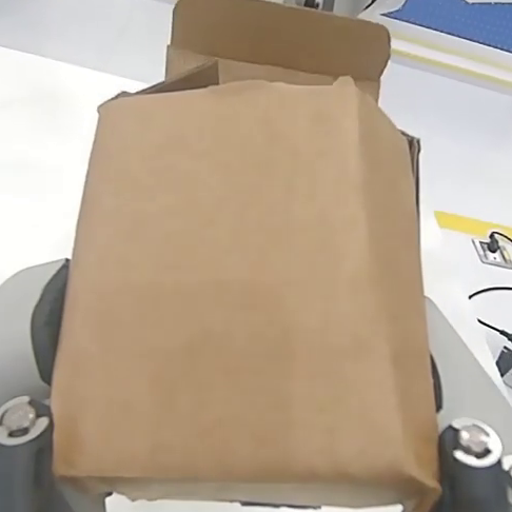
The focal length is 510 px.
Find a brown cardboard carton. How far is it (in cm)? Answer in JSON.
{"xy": [242, 347], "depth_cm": 8.8}
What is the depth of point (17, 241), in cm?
34.9
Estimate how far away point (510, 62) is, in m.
2.88
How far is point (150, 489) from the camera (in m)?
0.09
